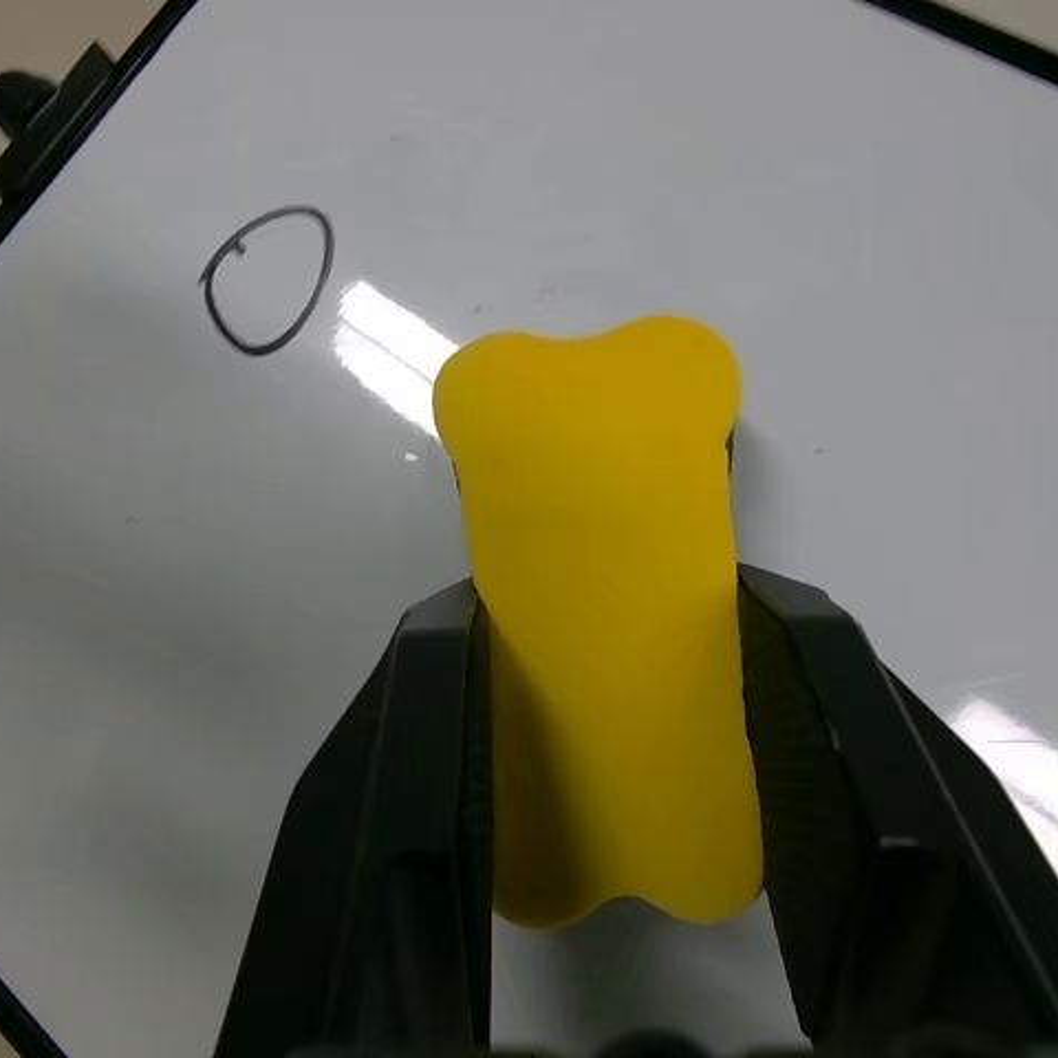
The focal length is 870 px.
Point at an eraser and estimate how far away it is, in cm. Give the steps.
Position in the image: (602, 620)
Edge pixels: (584, 338), (611, 900)
Apparent size = sqrt((611 - 584)^2 + (900 - 338)^2) = 563 px
Physical size ≈ 6.0 cm
Depth = focal length * physical size / apparent size = 870 * 6.0 / 563 = 9.3 cm
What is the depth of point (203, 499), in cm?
13.6
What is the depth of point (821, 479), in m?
0.116
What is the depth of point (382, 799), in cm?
6.5
